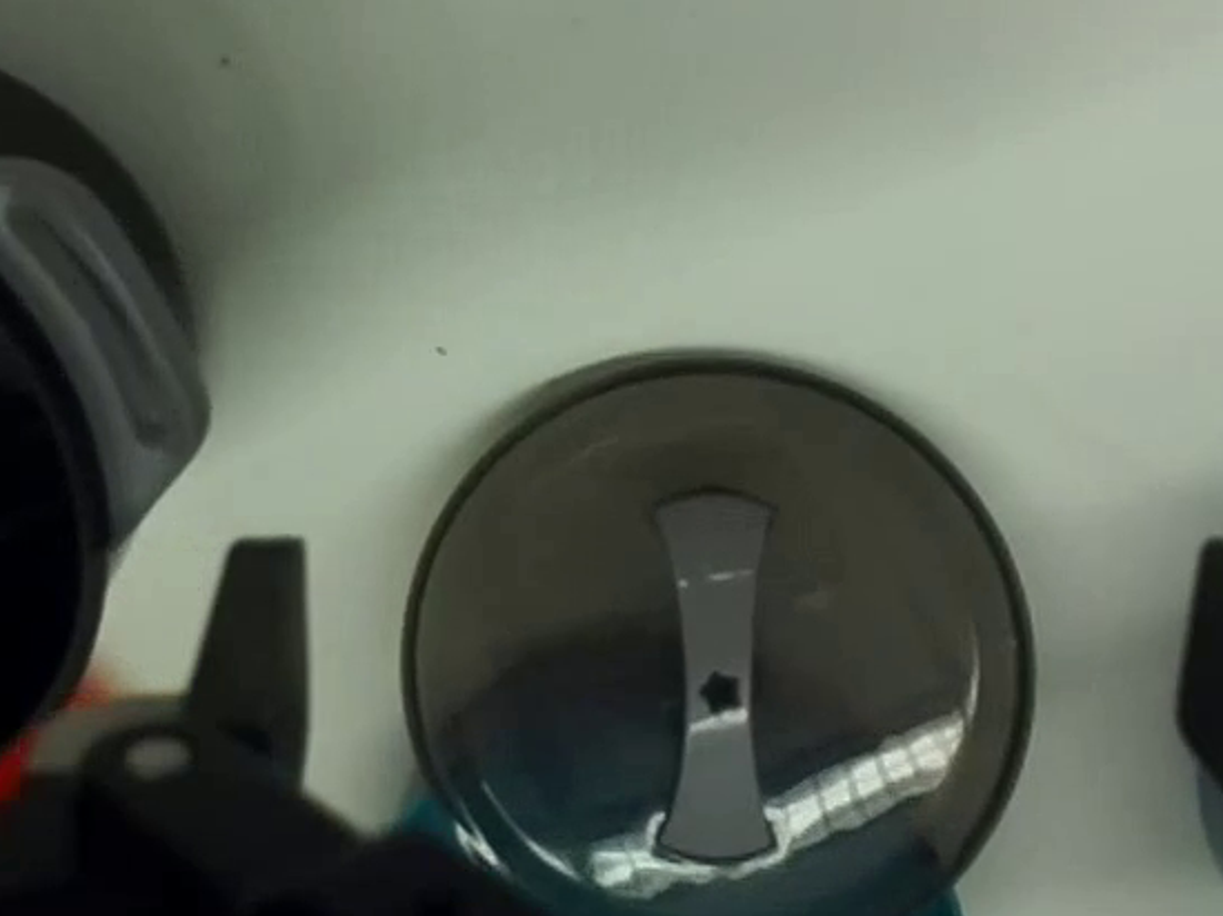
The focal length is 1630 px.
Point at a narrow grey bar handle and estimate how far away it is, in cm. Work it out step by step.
Pixel: (712, 528)
Opposite edges: (714, 492), (714, 861)
Span in pixels = 861 - 492 = 369 px
Real span ≈ 7.0 cm
Distance = focal length × real span / span in pixels = 1630 × 7.0 / 369 = 30.9 cm
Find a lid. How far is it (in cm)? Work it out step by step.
Pixel: (712, 643)
Opposite edges: (405, 656), (1028, 656)
Span in pixels = 1028 - 405 = 623 px
Real span ≈ 11.6 cm
Distance = focal length × real span / span in pixels = 1630 × 11.6 / 623 = 30.3 cm
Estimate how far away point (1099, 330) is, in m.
0.28
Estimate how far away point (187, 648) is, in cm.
33.4
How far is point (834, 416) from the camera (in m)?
0.29
